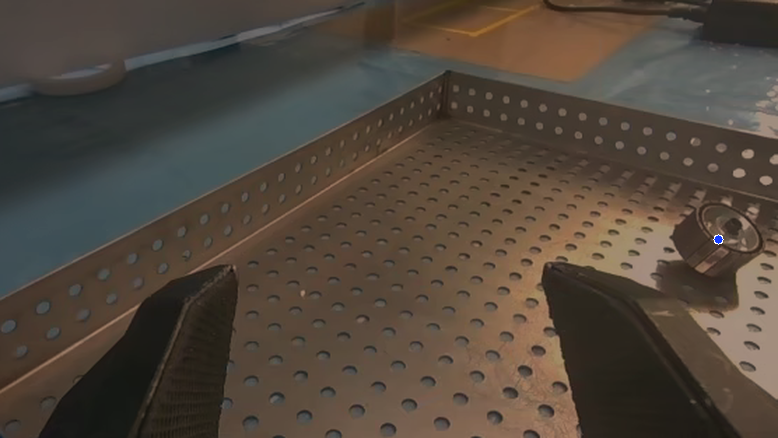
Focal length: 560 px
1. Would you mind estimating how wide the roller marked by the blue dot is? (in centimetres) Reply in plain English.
roughly 3.9 centimeters
